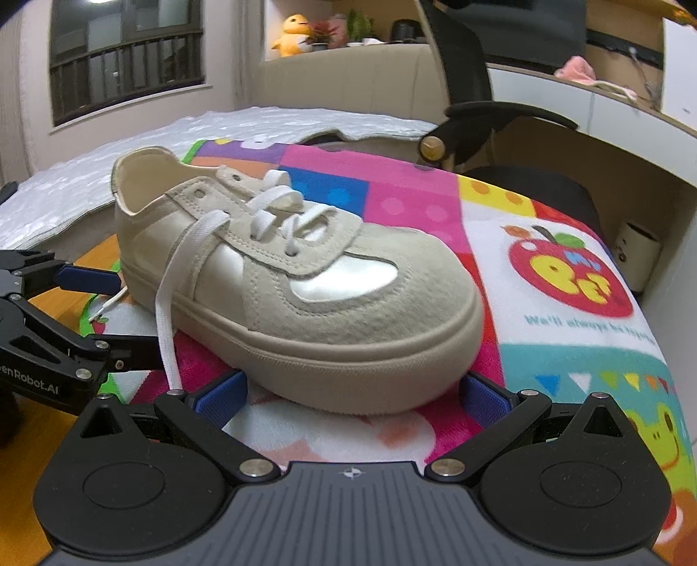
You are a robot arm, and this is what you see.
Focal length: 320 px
is pixel (220, 74) closer than 150 cm to the camera
(yes/no) -> no
i need the depth for pixel (557, 308)
(Unit: cm) Leave out the unit. -> 19.6
Find the distance between pixel (164, 311) and pixel (326, 383). (Unit: cm) Leave out the unit. -> 8.6
